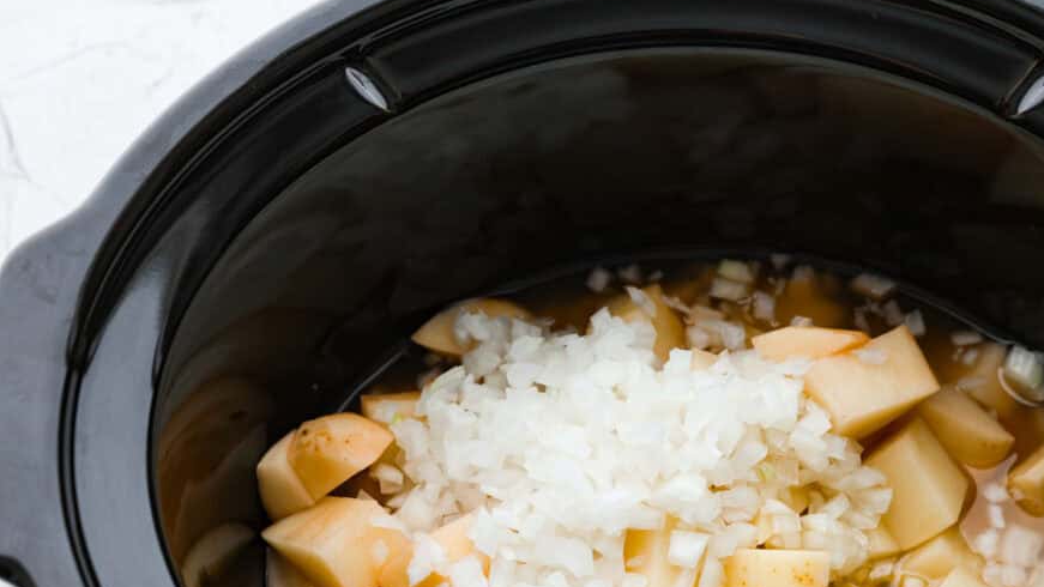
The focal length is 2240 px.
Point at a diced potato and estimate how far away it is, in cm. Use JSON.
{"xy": [337, 545], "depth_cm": 63.5}
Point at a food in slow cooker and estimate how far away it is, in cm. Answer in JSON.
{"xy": [691, 568], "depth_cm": 62.4}
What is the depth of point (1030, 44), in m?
0.600
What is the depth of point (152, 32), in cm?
78.1
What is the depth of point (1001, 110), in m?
0.616
